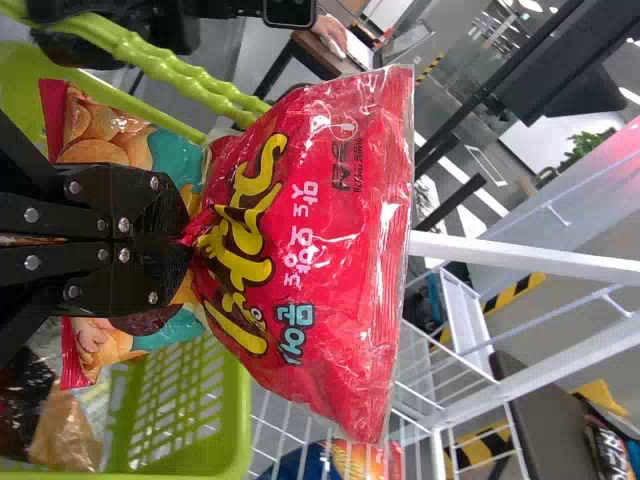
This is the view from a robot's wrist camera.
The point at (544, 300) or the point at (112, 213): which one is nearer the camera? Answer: point at (112, 213)
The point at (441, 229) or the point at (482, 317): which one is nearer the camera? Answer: point at (482, 317)
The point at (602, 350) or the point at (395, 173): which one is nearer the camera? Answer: point at (395, 173)
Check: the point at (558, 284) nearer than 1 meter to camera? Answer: No
